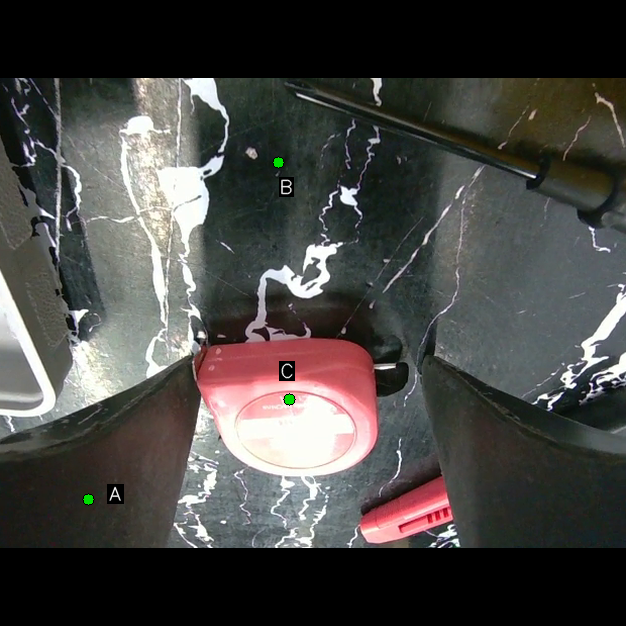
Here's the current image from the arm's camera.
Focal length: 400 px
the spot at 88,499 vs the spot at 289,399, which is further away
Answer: The spot at 289,399 is further away.
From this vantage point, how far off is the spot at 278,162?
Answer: 105 millimetres.
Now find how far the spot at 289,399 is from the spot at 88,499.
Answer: Best guess: 68 millimetres.
